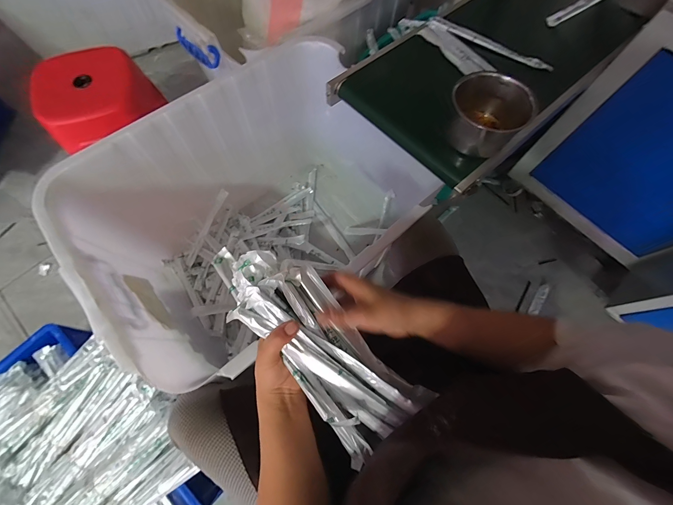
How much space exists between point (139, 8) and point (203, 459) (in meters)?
1.447

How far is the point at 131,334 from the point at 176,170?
1.354ft

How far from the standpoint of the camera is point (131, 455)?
1.731ft

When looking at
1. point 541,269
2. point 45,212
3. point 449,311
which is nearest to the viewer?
point 449,311

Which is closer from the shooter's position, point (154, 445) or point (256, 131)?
point (154, 445)

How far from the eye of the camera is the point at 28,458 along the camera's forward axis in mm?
537

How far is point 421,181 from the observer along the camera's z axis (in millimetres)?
705

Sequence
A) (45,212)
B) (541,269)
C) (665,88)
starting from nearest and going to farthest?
(45,212)
(665,88)
(541,269)

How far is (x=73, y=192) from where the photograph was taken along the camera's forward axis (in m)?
0.551

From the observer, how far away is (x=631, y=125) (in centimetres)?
72.6

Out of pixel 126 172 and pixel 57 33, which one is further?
pixel 57 33

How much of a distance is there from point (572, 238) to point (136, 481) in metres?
1.308

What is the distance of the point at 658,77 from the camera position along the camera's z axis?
60.7 cm

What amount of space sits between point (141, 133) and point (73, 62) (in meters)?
0.460

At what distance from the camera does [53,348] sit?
0.639 m

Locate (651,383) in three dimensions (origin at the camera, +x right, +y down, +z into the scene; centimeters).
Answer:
(18.6, 7.7, 17.4)

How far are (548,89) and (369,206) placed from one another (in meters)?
0.519

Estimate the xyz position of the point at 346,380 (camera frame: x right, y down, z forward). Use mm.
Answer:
(11, 137, 316)

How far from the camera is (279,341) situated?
1.007ft

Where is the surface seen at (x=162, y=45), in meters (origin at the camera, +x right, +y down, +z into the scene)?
(-0.706, -0.839, 1.194)

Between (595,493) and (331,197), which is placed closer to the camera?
(595,493)

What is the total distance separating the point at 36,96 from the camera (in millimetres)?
751

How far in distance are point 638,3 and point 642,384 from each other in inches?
37.55
